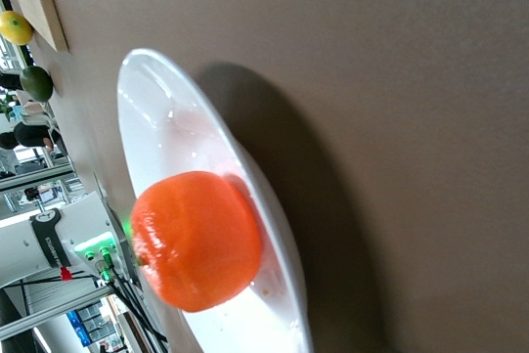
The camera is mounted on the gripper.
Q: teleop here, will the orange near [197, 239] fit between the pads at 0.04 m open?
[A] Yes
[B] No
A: B
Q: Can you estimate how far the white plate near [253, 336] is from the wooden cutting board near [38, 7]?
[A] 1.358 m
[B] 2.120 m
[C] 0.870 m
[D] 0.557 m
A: D
